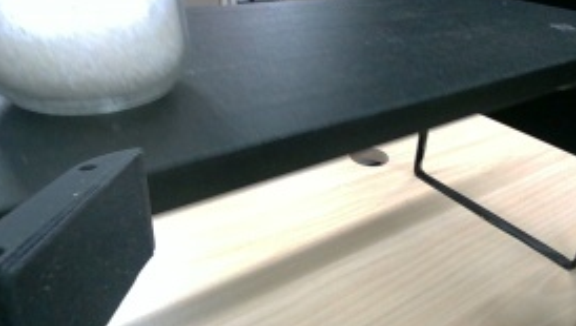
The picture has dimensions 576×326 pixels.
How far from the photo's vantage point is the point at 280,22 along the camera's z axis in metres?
0.283

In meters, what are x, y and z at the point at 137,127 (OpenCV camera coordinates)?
(-0.046, -0.011, 0.147)

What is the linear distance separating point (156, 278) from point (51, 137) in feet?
0.923

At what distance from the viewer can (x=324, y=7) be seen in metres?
0.330

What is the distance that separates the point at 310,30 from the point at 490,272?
27.9 centimetres

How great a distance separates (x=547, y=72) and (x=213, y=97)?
16.9 cm

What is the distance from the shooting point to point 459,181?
530 millimetres

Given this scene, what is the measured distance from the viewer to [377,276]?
399mm

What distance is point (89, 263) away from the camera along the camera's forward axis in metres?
0.074

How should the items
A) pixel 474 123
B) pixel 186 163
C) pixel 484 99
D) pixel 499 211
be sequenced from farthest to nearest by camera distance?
pixel 474 123, pixel 499 211, pixel 484 99, pixel 186 163

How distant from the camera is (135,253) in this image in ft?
0.288

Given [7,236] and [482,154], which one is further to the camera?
[482,154]

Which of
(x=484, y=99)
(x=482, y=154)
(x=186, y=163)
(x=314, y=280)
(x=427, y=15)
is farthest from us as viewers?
(x=482, y=154)

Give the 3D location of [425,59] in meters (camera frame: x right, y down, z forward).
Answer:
(0.069, -0.051, 0.219)

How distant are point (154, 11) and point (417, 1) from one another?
0.282 metres

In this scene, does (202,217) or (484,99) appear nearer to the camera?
(484,99)

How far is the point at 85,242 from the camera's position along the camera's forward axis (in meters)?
0.071

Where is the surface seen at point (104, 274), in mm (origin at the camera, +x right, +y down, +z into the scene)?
(-29, 18, 78)

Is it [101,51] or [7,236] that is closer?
[7,236]

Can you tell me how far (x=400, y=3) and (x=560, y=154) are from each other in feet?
1.269

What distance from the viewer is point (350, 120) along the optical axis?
0.156 meters

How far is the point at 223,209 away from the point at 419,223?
202 millimetres

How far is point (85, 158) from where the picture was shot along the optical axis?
0.124 meters
